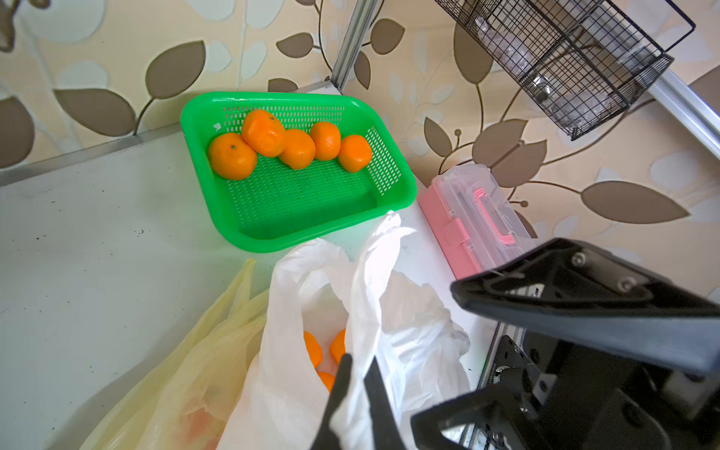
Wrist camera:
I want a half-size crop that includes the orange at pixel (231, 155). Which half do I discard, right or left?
right

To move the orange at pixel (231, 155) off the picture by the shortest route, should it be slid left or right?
left

